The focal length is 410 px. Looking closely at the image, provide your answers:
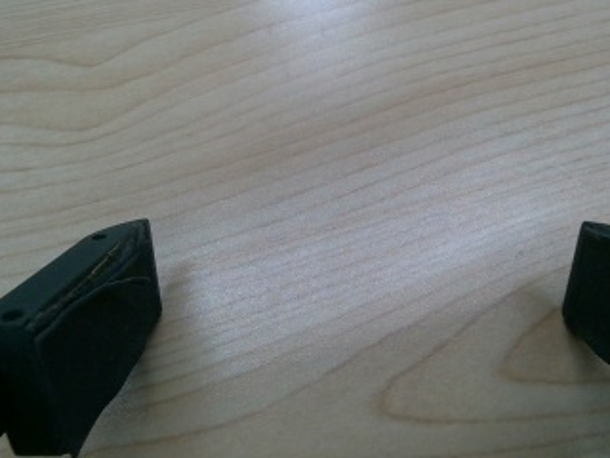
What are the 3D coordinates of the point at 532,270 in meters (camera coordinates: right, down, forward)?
(0.055, 0.010, 0.097)

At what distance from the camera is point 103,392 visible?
0.228 ft

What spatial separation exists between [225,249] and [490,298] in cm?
6.4

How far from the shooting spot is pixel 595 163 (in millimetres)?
108

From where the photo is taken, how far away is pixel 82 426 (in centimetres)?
6.5

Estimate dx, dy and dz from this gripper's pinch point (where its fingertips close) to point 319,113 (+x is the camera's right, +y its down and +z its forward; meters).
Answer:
(-0.010, -0.040, 0.006)

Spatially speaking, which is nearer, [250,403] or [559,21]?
[250,403]

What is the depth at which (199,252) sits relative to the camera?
102mm

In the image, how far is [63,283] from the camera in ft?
0.20

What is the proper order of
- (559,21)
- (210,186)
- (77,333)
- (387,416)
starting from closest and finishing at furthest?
(77,333), (387,416), (210,186), (559,21)

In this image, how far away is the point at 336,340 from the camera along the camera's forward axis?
9.2 cm

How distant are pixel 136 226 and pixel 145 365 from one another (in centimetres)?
3.3

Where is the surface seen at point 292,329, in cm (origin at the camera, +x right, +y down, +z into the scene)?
(-0.3, 2.3, 9.4)

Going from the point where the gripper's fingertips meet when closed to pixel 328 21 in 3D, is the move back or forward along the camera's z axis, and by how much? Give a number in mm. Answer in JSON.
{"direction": "forward", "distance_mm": 22}

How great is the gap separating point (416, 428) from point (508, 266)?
0.04m

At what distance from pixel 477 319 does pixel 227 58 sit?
0.10m

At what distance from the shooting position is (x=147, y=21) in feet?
0.45

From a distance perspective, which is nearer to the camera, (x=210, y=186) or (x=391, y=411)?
(x=391, y=411)

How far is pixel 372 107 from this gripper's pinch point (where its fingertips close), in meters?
0.04

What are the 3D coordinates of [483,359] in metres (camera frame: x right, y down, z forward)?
(0.039, 0.029, 0.089)

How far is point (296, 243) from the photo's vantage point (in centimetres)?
10.2

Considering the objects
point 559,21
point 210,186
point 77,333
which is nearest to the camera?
point 77,333

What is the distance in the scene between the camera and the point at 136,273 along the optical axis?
77 mm

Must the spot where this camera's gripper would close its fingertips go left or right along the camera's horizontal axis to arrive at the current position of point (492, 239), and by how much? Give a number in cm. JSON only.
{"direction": "right", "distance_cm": 3.3}

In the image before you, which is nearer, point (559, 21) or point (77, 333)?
point (77, 333)

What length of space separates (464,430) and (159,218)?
0.09 meters

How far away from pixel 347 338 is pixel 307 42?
0.302ft
